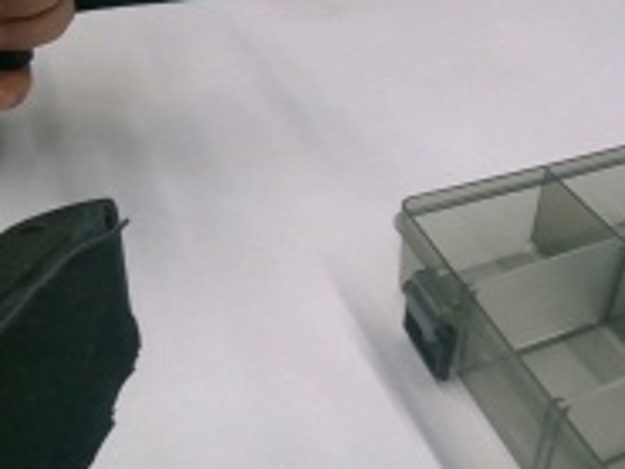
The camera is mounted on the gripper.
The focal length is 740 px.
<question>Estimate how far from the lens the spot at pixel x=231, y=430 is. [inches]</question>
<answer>9.5 in</answer>
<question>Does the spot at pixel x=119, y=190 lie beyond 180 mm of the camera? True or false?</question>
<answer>true</answer>
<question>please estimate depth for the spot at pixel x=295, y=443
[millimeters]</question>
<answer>237 mm</answer>
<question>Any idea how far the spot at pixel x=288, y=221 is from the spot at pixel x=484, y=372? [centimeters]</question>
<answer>12.5 cm</answer>
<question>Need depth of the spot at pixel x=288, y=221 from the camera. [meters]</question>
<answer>0.323 m</answer>
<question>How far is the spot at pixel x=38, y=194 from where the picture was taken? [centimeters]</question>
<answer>33.9 cm</answer>
